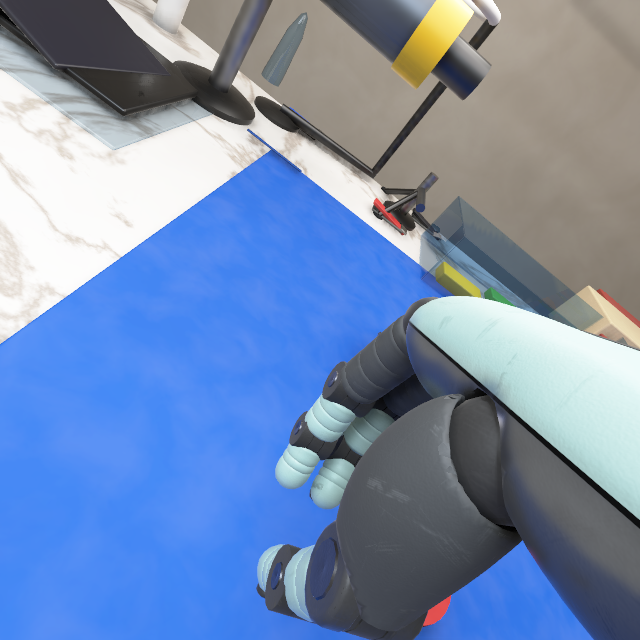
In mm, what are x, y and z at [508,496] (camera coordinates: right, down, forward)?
(28, 26, 64)

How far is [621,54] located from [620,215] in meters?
0.811

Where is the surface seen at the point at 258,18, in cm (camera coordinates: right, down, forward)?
(-11.1, -54.7, 78.7)

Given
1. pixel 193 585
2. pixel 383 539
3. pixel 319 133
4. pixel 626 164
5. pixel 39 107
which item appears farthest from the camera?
pixel 626 164

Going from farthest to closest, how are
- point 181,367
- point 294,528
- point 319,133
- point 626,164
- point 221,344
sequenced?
point 626,164 → point 319,133 → point 221,344 → point 181,367 → point 294,528

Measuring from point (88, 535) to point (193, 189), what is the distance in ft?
1.558

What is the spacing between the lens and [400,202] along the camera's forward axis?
3.319ft

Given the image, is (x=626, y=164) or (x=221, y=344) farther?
(x=626, y=164)

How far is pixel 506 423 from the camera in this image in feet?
0.222

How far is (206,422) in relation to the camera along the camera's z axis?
382 millimetres

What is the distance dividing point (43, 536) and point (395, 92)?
8.354ft

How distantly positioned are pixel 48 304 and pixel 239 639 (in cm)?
30.2

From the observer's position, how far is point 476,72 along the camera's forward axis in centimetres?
74.5

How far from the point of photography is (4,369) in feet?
1.027

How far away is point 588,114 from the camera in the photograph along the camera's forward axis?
2209 millimetres

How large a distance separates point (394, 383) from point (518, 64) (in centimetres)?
258.2

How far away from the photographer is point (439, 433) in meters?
0.075

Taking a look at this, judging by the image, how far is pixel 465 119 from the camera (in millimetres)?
2338

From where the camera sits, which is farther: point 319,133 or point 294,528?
point 319,133

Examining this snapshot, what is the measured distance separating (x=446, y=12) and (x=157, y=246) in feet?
1.953

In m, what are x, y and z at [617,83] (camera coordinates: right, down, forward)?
(1.451, -1.153, 2.117)

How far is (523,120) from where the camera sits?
2284 mm
